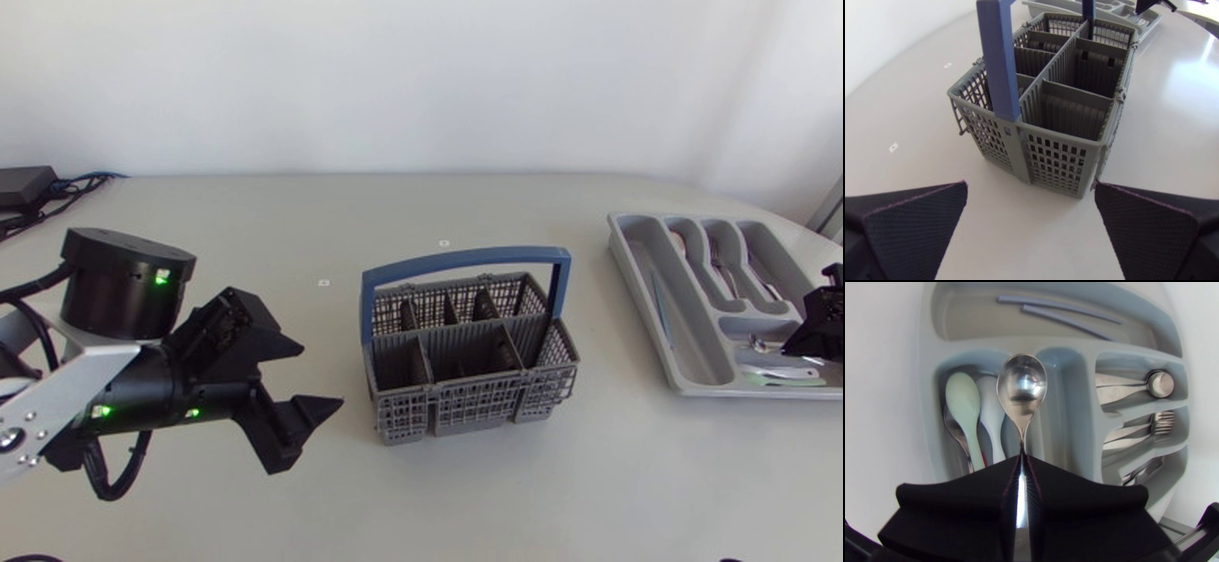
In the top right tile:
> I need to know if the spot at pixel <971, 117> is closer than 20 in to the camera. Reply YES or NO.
YES
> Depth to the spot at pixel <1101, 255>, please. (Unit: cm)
19.2
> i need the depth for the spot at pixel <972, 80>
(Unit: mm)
216
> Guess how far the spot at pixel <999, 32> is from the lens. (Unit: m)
0.108
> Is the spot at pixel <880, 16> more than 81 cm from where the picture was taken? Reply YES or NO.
NO
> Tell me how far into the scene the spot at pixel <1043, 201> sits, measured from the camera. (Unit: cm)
23.7
